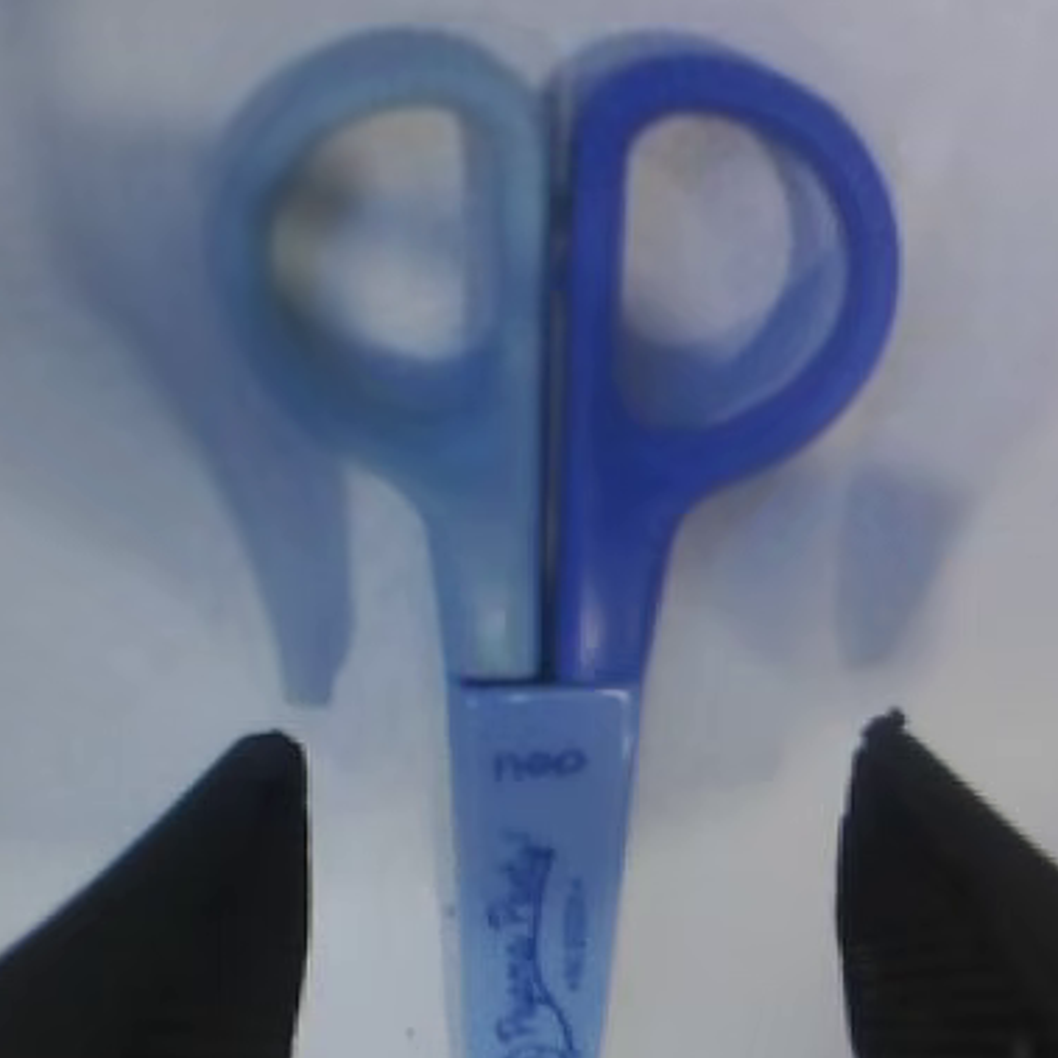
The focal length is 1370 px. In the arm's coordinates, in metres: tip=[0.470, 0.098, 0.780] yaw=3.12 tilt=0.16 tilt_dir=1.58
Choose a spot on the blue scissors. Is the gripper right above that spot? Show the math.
Blue scissors: at (556, 542)
Spot straight below the gripper: (577, 785)
Error right in the image ≈ -0.002 m
Error up in the image ≈ 0.025 m
Image right, in the arm's axes = (cos(yaw), sin(yaw)) = (cos(3.12), sin(3.12)) = (-1.000, 0.022)
Image up, in the arm's axes = (-sin(yaw), cos(yaw)) = (-0.022, -1.000)
Move = error right · image right + error up · image up = -0.002 · (-1.000, 0.022) + 0.025 · (-0.022, -1.000) = (0.001, -0.025) m
Goal = tip + move = (0.470, 0.098) + (0.001, -0.025) = (0.471, 0.073) m
Length of the move = √(0.001² + (-0.025)²) = 0.025 m
Lined up (within 0.02 m)? 0.025 ≥ 0.02, so no
